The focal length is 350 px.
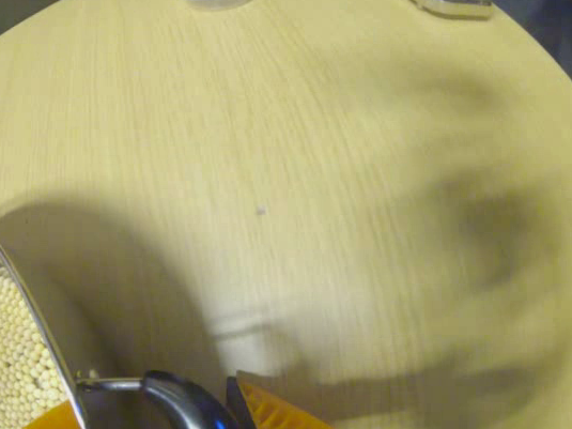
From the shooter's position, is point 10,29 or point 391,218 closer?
point 391,218

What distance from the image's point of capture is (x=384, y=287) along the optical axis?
0.151 meters

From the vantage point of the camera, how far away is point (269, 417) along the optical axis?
0.103 m

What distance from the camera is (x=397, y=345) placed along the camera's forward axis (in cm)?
14.2

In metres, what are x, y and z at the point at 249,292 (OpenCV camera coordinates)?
(-0.016, 0.041, 0.155)

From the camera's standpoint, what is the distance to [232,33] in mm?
208

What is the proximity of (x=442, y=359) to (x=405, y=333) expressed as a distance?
26 mm

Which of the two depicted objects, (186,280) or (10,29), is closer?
(186,280)

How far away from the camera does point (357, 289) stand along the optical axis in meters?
0.152

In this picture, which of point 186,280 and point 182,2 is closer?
point 186,280

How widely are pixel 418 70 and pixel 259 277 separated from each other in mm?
170

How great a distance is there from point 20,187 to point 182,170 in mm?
128

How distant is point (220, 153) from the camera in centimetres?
17.9

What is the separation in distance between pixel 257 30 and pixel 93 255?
198 millimetres

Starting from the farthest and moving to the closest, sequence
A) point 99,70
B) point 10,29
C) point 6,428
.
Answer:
1. point 10,29
2. point 99,70
3. point 6,428

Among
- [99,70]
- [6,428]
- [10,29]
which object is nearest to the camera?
[6,428]

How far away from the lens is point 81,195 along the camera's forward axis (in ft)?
0.588

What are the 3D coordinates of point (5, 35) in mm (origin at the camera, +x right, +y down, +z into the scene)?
(-314, -280, 270)

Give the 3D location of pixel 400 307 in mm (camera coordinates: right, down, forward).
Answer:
(55, 45, 148)

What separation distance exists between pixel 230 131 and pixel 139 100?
0.072 m

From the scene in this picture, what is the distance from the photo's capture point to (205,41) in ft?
0.685

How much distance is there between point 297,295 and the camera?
15.3 centimetres

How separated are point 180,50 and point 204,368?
22.5 centimetres
